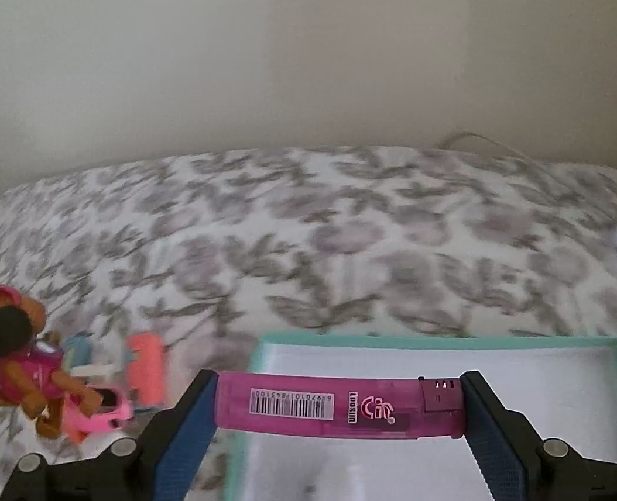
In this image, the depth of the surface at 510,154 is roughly 40.5 cm.
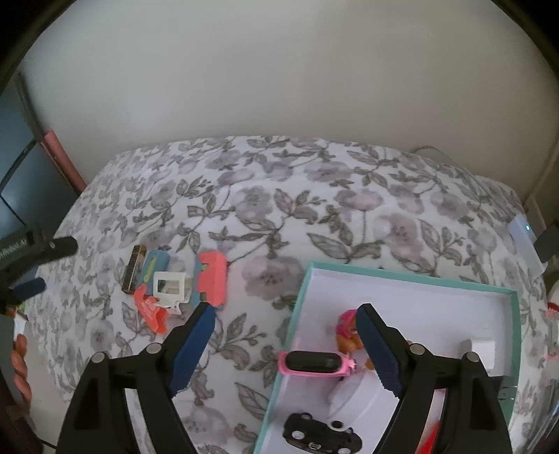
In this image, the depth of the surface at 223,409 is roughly 16.9 cm.
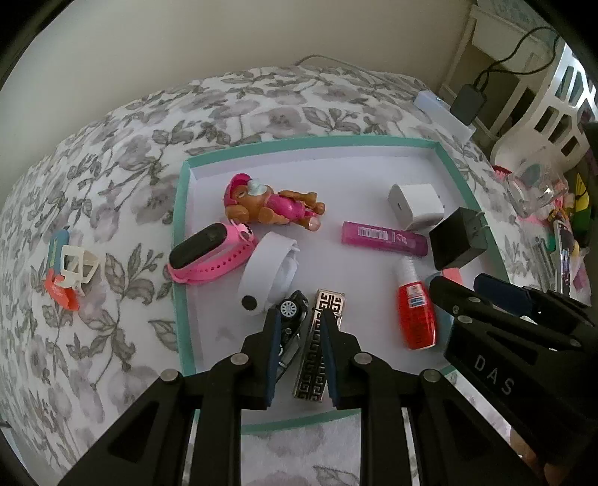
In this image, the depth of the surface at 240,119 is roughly 25.1 cm.
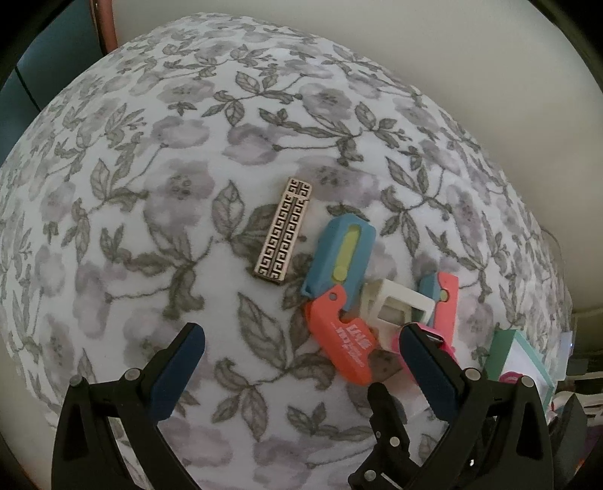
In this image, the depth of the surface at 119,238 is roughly 14.4 cm.
